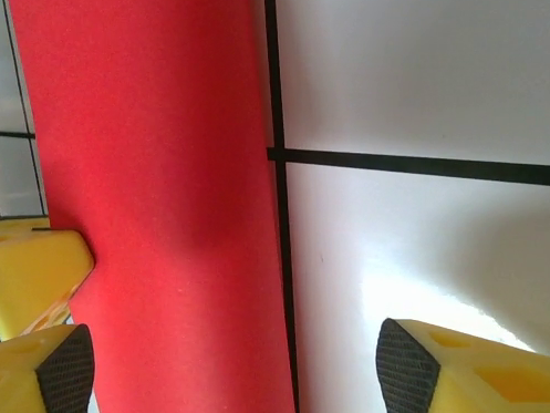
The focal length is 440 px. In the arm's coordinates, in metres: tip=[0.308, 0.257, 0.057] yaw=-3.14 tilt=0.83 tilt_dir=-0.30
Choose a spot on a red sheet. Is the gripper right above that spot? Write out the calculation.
Red sheet: at (135, 39)
Going straight down, the gripper lands at: (347, 278)
Gap right in the picture ≈ -0.047 m
Gap up in the picture ≈ 0.065 m
Picture right, in the arm's axes = (cos(yaw), sin(yaw)) = (cos(-3.14), sin(-3.14)) = (-1.000, -0.002)
Picture up, in the arm's axes = (-sin(yaw), cos(yaw)) = (0.002, -1.000)
Move = gap right · picture right + gap up · picture up = -0.047 · (-1.000, -0.002) + 0.065 · (0.002, -1.000) = (0.047, -0.065) m
Target = tip + move = (0.308, 0.257) + (0.047, -0.065) = (0.355, 0.192) m
Length of the move = √(0.047² + (-0.065)²) = 0.080 m
Lined up (within 0.02 m)? 0.080 ≥ 0.02, so no
